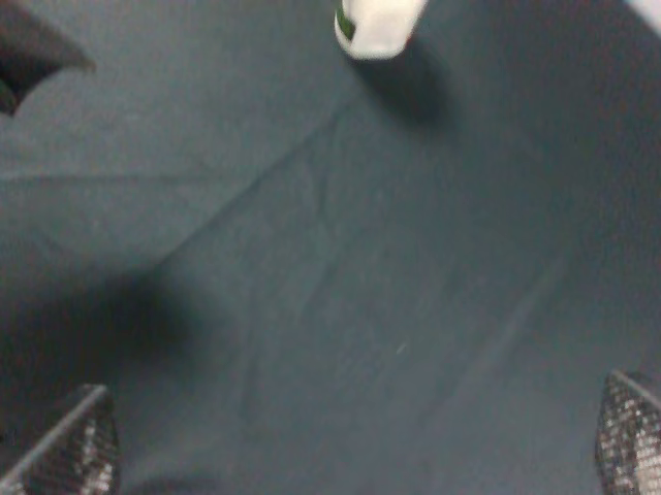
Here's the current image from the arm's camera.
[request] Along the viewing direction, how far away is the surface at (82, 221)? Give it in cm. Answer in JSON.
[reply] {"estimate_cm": 43.3}
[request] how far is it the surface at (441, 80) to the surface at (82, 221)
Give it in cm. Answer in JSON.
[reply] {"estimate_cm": 29.5}
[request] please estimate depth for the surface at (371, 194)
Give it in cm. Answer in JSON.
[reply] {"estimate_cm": 47.9}
